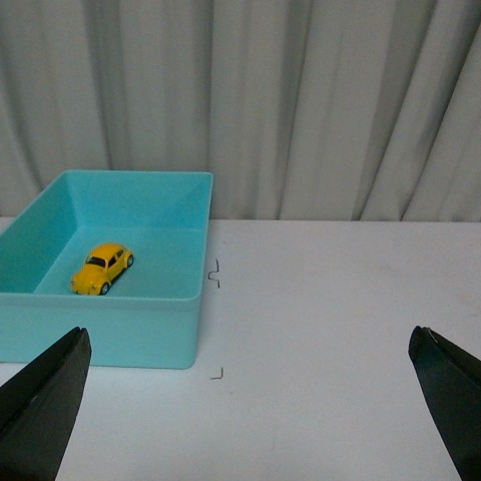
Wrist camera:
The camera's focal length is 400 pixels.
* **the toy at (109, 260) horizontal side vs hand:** Left.
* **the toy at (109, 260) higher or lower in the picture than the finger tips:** Higher.
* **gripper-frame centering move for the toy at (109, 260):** Left: 13.4 cm and down: 20.2 cm.
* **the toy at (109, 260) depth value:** 51.2 cm.
